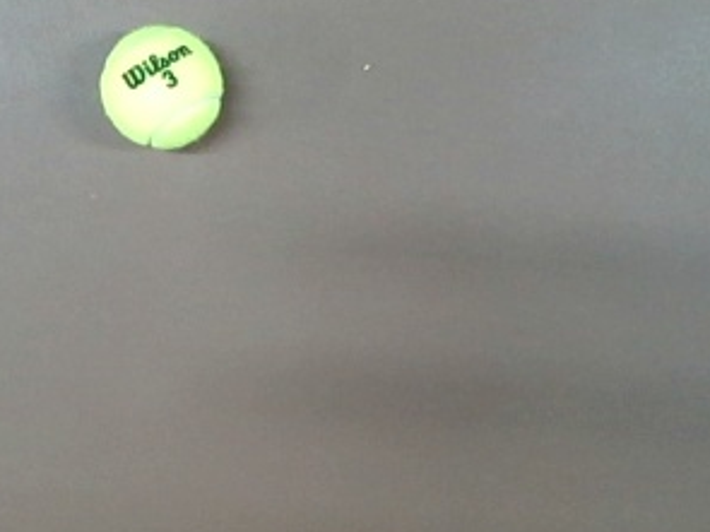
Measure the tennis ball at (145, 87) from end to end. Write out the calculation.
True span: about 6.9 cm
Edges: (99, 87), (225, 87)
Apparent span = 225 - 99 = 126 px
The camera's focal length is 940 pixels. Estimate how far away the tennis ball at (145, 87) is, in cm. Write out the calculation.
Distance = focal length * true span / apparent span = 940 * 6.9 / 126 = 51.5 cm
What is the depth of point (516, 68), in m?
0.567
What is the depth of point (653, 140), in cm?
57.8
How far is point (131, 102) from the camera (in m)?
0.509
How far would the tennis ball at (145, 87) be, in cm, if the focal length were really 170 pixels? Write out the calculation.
Distance = focal length * true span / apparent span = 170 * 6.9 / 126 = 9.3 cm
